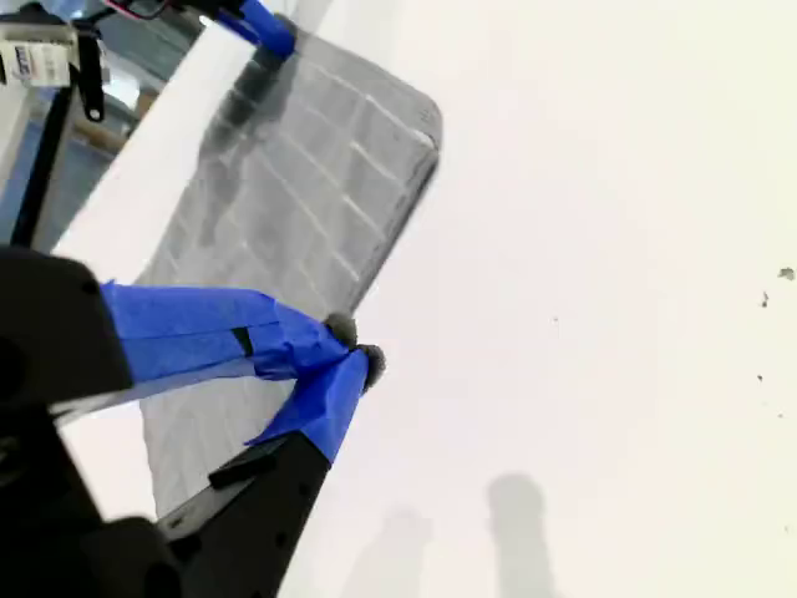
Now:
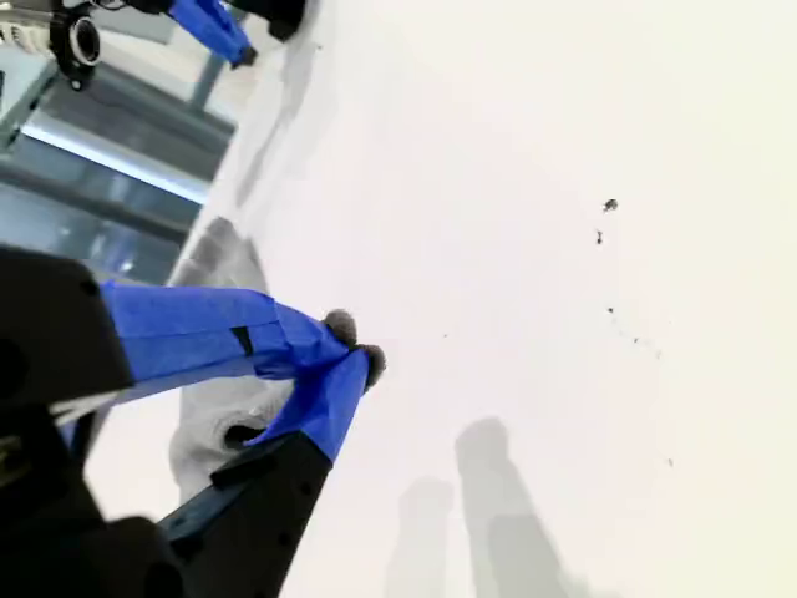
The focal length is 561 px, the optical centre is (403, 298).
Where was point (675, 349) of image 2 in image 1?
out of view
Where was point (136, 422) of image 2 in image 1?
[137, 245]
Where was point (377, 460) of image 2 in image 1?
[460, 393]
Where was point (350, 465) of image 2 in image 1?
[426, 386]
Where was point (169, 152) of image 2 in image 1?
out of view
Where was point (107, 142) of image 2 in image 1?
out of view
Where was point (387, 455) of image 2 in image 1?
[473, 393]
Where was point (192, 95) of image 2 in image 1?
out of view
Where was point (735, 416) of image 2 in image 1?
out of view
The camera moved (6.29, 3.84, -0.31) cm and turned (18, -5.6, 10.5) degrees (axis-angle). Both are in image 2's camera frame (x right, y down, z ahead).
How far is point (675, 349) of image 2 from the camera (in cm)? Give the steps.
In image 1: out of view, so can't triangulate
Estimated depth: about 11.5 cm
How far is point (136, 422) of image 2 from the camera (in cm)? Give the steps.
In image 1: (137, 245)
Lens distortion: small
Without the rotation = (137, 245) rotated by (-18, 5.6, -10.5) degrees = (205, 466)
Parallax in x = 205 - 136 = 69 px
Pixels from centre = 205 - 403 = -198 px
Depth = (focal length * move right - pixels from centre * move ahead) / parallax = (561 * 6.29 - (-198) * (-0.31)) / 69 = (3528.69 - 61.38) / 69 = 3467.31 / 69 = 50.3 cm
